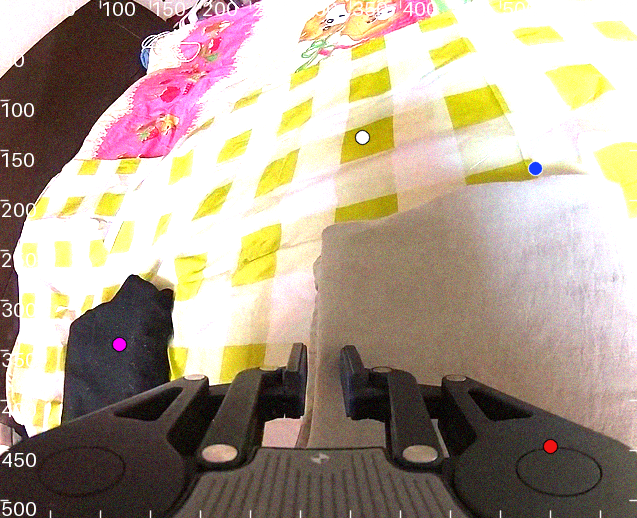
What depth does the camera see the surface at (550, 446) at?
4.9 cm
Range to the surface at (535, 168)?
20.2 cm
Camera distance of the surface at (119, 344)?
35.1 cm
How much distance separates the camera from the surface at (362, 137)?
32.6 cm
